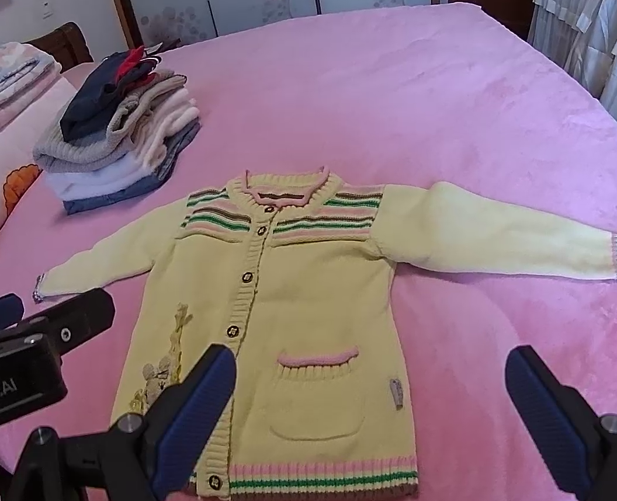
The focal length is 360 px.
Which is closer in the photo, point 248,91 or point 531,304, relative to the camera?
point 531,304

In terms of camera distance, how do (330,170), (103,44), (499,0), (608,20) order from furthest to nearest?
1. (499,0)
2. (103,44)
3. (608,20)
4. (330,170)

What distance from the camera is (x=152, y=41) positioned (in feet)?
6.969

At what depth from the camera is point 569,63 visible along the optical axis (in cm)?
106.9

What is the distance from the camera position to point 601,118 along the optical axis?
0.461m

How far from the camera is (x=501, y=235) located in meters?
0.349

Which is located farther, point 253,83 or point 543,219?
point 253,83

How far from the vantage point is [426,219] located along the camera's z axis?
37.9 centimetres

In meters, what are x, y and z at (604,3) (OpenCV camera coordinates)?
(1.058, -0.963, 0.742)

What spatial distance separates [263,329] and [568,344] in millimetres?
293

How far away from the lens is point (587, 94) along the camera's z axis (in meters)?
0.520

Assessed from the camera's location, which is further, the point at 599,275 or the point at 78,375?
the point at 78,375

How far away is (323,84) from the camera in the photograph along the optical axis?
2.415 ft

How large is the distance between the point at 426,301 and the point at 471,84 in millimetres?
514

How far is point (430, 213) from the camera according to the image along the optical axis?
1.248ft

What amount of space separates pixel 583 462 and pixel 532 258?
0.328 m

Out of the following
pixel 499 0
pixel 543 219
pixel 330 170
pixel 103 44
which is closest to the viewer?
pixel 543 219

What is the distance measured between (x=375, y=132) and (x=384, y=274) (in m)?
0.290

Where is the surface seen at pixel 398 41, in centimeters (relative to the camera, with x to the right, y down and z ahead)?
(24.2, -61.7, 89.7)

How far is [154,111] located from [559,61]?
174.9cm

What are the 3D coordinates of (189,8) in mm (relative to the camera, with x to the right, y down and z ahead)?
(-887, -1602, 1917)

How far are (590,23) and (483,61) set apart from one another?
2.757ft

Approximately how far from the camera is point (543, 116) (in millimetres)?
489
